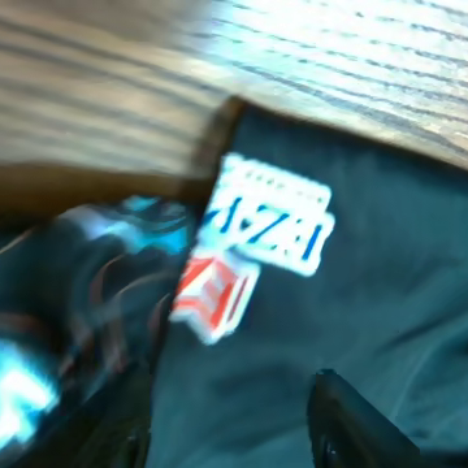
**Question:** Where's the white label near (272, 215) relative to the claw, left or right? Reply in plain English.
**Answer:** To reach the white label near (272, 215), the hand has to go right.

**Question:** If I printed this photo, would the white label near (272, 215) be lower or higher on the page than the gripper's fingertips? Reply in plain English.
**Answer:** In the photo, the white label near (272, 215) appears higher than the gripper's fingertips.

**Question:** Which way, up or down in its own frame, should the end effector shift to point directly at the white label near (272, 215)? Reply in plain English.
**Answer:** In gripper coordinates, pointing straight at the white label near (272, 215) requires the gripper to move up.

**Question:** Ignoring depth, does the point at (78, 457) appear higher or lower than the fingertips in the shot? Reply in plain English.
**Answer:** In the shot, the point at (78, 457) appears lower than the fingertips.

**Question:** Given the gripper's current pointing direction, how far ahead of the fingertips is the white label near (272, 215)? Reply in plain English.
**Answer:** The fingertips would draw level with the white label near (272, 215) after a forward move of 4.4 centimeters.

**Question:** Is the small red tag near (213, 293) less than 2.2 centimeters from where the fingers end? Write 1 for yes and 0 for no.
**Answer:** 0

